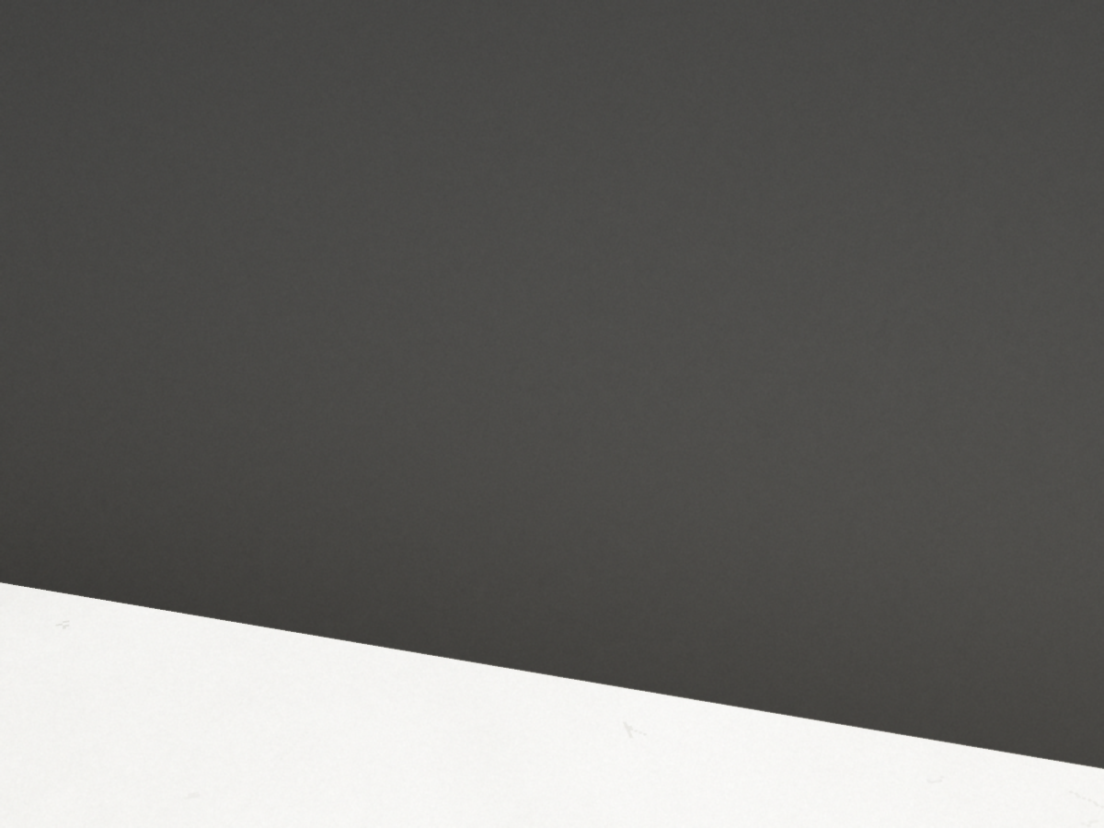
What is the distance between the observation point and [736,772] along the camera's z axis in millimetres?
202

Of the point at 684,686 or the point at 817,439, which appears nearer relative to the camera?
the point at 817,439

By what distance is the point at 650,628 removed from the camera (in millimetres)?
210

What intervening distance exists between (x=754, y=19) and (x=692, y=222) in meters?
0.024

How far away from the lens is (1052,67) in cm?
16.0

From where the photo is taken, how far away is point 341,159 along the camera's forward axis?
18.7 centimetres

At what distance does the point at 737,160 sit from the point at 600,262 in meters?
0.021

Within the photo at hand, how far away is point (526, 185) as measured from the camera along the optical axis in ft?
0.598

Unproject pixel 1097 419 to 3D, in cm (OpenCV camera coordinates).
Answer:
(6.0, 0.1, 17.8)

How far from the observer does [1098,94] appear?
16.0 centimetres

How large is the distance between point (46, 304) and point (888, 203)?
10.9 centimetres

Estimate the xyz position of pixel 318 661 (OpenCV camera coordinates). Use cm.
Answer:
(-3.2, 3.4, 22.2)

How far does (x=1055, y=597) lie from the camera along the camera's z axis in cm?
19.1

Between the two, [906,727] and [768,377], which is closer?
[768,377]

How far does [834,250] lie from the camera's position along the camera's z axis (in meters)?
0.176

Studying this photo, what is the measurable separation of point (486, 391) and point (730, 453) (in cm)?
3.1

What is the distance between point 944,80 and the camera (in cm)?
16.4

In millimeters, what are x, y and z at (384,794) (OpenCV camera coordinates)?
(-21, 47, 200)

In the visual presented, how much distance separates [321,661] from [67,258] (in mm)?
64

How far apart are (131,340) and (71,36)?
4.0 centimetres

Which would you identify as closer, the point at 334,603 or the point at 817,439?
the point at 817,439
